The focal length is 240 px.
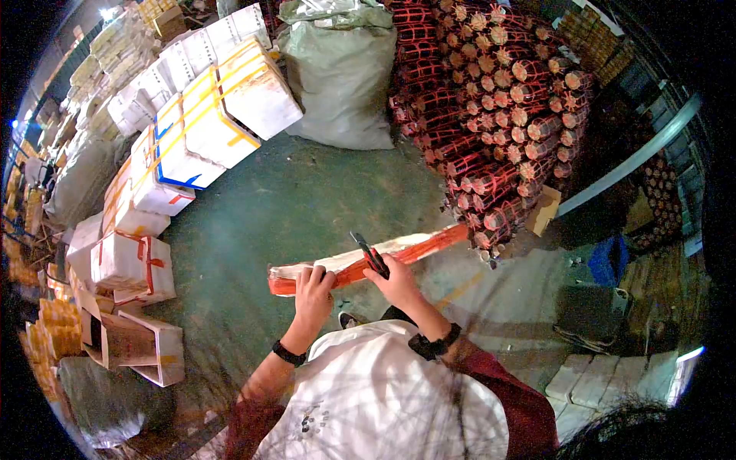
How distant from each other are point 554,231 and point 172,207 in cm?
321.5

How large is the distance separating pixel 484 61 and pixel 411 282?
65.44 inches

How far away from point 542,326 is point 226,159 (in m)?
2.791

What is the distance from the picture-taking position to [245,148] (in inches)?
53.93

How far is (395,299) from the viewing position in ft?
1.492

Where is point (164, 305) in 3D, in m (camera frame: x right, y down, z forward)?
(-1.570, 0.635, 1.303)

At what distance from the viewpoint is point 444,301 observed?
1.580 meters

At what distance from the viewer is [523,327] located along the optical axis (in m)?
1.460

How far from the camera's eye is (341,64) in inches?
45.28

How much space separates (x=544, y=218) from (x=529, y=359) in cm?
120.3

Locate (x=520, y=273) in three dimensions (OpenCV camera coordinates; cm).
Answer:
(133.7, 39.8, 161.6)

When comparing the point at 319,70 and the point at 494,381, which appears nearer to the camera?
the point at 494,381

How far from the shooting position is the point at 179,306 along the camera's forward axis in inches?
50.58

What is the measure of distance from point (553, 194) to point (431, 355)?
1985mm

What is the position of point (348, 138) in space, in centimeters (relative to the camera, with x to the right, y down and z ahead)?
(-9.9, -67.7, 174.4)

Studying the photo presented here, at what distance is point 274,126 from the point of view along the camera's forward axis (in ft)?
4.379

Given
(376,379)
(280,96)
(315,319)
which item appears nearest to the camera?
(376,379)

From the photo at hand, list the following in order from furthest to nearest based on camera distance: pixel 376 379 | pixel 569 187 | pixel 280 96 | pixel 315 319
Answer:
pixel 569 187, pixel 280 96, pixel 315 319, pixel 376 379

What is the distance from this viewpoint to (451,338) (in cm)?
40.4

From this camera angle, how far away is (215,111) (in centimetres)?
101.1

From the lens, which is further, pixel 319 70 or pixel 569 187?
pixel 569 187

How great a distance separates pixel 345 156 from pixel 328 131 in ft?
0.967
